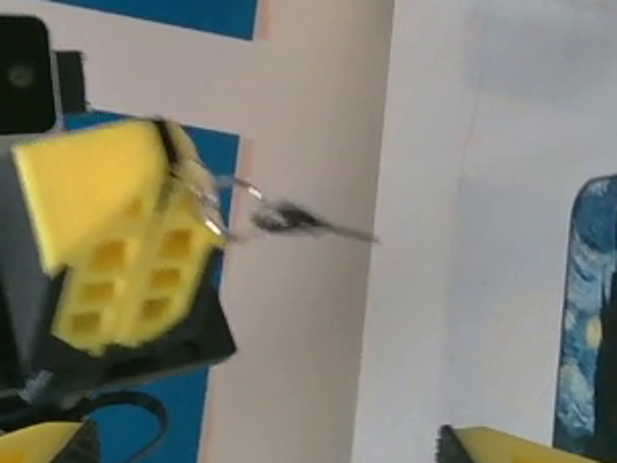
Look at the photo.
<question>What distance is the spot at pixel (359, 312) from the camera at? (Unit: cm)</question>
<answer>I'd say 84.5 centimetres.</answer>
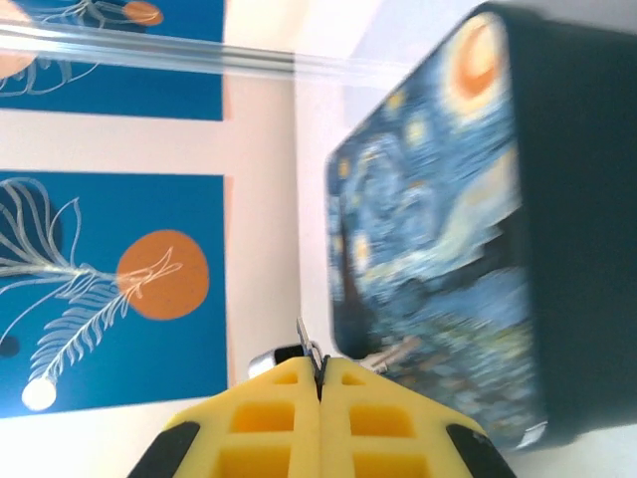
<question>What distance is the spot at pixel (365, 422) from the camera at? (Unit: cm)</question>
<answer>I'd say 7.1 centimetres.</answer>
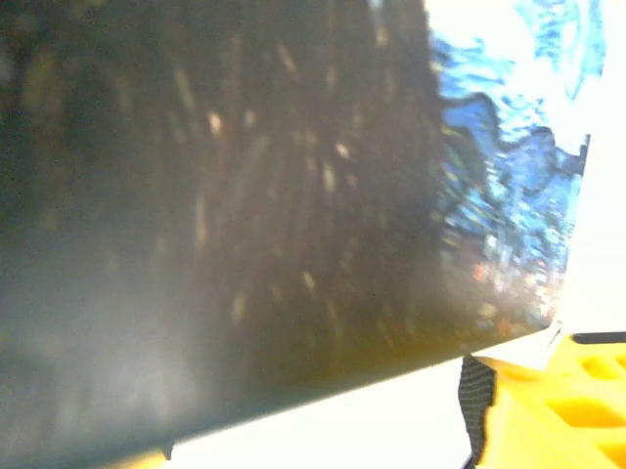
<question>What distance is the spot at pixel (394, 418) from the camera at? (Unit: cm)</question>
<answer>I'd say 21.3 centimetres.</answer>
